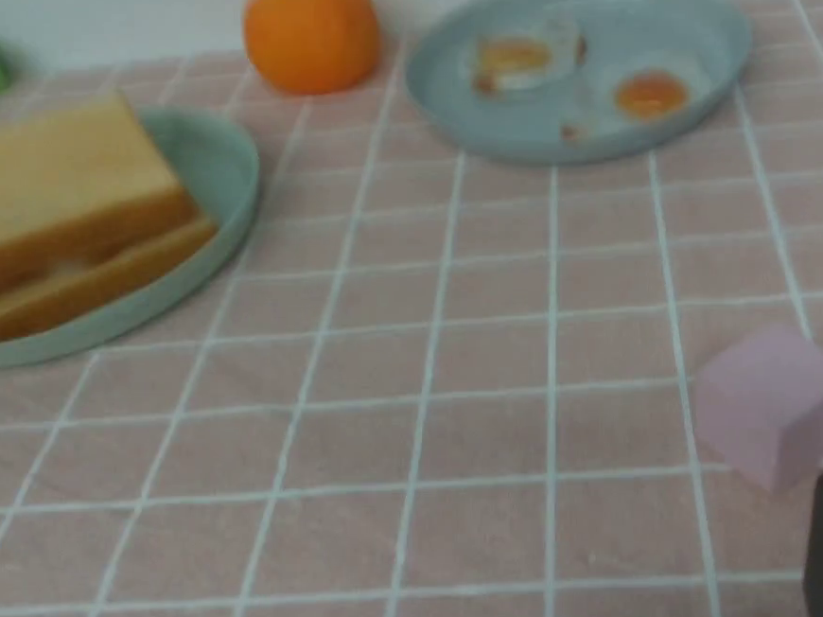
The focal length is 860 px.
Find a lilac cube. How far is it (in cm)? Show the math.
Location: (772, 404)
Endpoints: (727, 462), (818, 346)
Size in the image = sqrt((818 - 727)^2 + (462 - 346)^2) = 147 px
True size: about 4.7 cm
Distance from the camera = focal length * true size / size in the image = 860 * 4.7 / 147 = 27.5 cm
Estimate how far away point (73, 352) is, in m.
0.36
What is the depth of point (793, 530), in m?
0.26
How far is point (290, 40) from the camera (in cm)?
47.7
